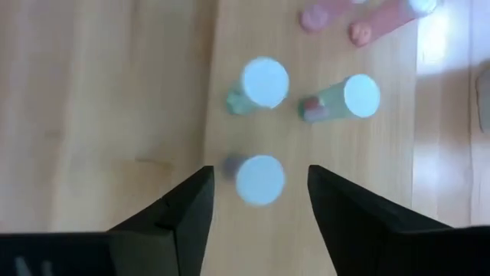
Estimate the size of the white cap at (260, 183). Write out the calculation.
Physical size ≈ 2.6 cm
Endpoints: (260, 155), (260, 205)
Apparent size = 205 − 155 = 50 px
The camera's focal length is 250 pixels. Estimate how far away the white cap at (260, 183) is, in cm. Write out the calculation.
Depth = focal length × physical size ÷ apparent size = 250 × 2.6 ÷ 50 = 13.0 cm
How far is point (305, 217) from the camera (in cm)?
20.2
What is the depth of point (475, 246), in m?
0.041
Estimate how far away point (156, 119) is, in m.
0.218
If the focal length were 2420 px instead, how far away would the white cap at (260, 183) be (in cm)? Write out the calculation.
Depth = focal length × physical size ÷ apparent size = 2420 × 2.6 ÷ 50 = 125.8 cm
